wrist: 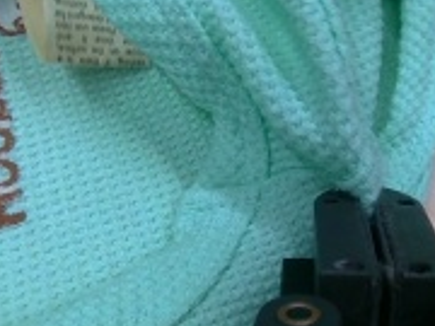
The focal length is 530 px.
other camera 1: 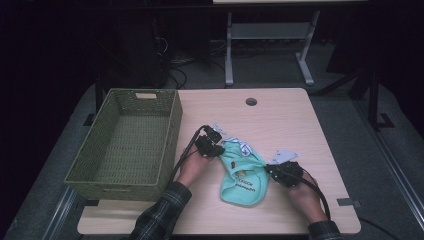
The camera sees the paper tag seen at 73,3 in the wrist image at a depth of 102 millimetres.
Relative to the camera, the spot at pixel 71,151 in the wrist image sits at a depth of 107 millimetres.
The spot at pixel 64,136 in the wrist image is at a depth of 109 millimetres.
